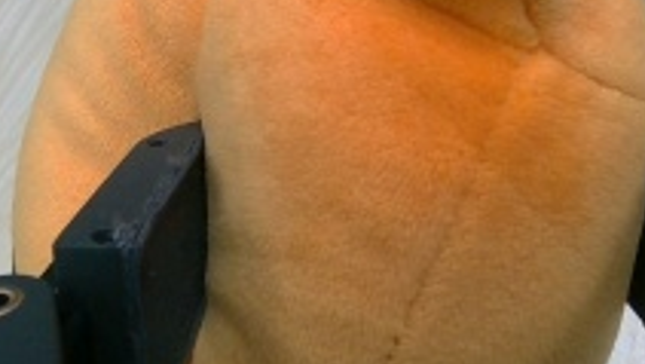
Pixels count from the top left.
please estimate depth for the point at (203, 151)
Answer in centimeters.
8.4 cm
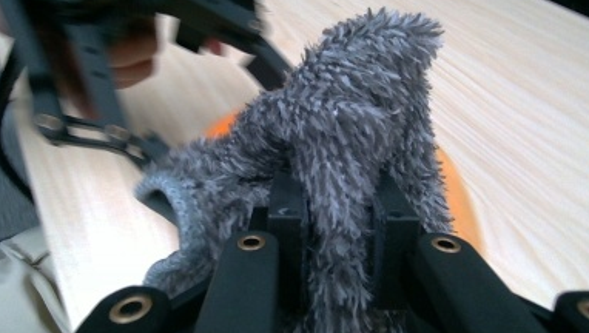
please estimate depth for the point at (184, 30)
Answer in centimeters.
17.9 cm
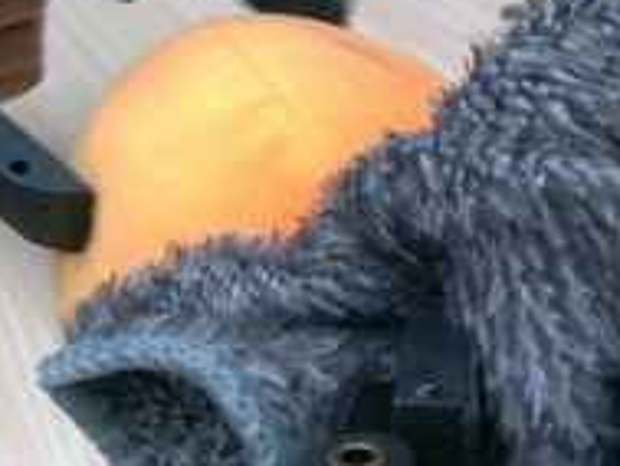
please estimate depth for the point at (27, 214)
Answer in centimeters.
14.4 cm
